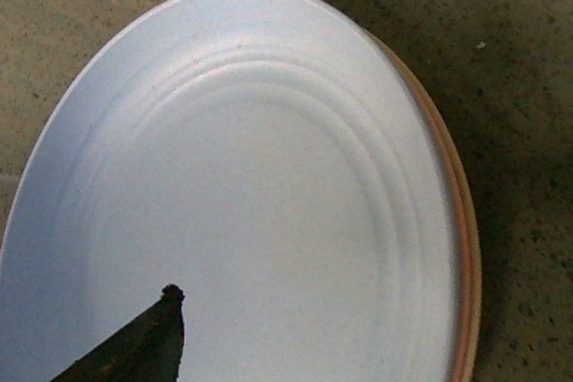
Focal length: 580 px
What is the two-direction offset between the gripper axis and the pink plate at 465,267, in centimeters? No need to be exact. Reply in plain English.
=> The alignment correction needed for the pink plate at 465,267 in the tool frame is 2 centimeters to the right and 3 centimeters down.
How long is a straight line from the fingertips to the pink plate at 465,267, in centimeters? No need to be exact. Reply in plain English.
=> The pink plate at 465,267 lies roughly 7 centimeters from the fingertips.
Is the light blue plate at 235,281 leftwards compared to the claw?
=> Yes
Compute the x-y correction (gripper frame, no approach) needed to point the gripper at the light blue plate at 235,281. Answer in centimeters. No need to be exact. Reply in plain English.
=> The in-plane displacement from the gripper axis to the light blue plate at 235,281 amounts to 6 centimeters to the left and 7 centimeters down.
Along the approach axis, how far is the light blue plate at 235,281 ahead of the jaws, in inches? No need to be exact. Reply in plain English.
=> The axial distance from the jaws to the light blue plate at 235,281 is 4 inches.
